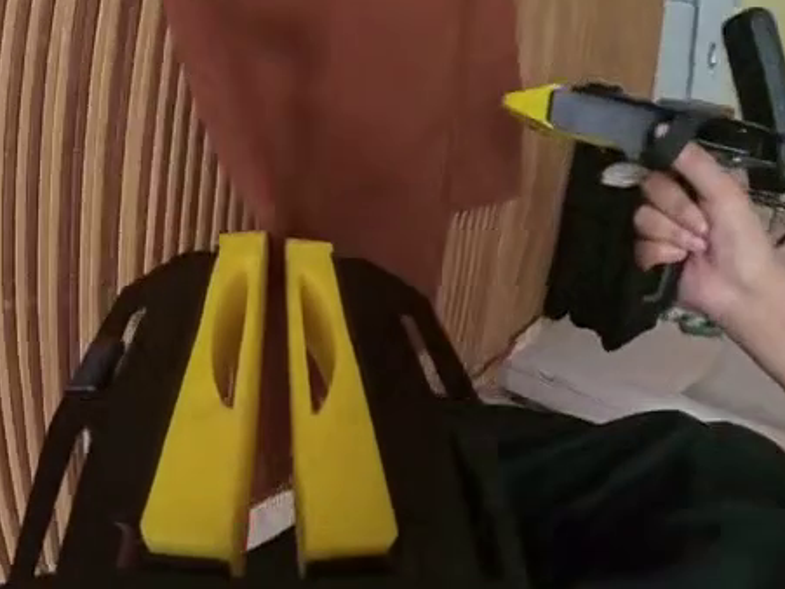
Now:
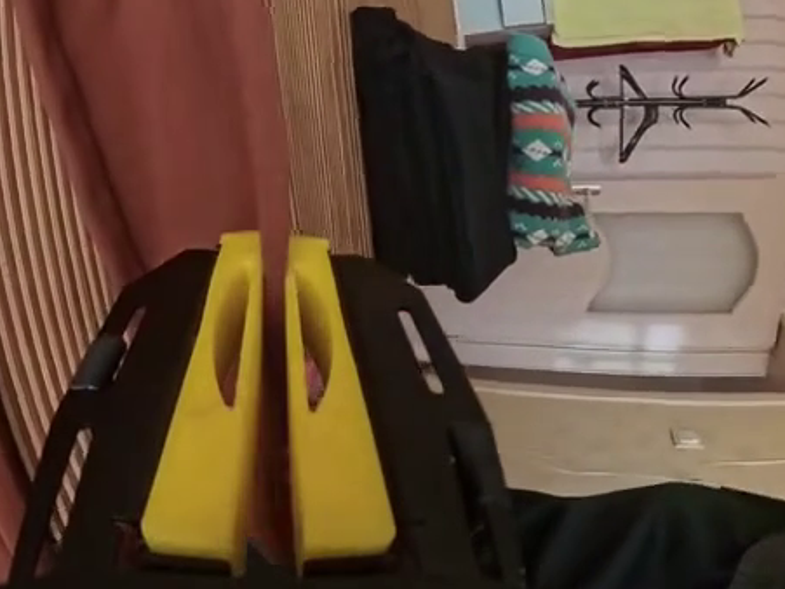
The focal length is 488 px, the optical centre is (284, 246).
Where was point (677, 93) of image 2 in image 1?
out of view
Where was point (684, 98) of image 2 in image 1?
out of view
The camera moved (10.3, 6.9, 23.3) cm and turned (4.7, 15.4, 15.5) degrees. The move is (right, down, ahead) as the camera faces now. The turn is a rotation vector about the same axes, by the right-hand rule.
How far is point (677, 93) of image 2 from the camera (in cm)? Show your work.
Match in image 1: out of view, so can't triangulate
Depth ≈ 180.2 cm
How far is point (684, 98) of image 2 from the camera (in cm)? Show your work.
Match in image 1: out of view, so can't triangulate
Depth ≈ 176.5 cm
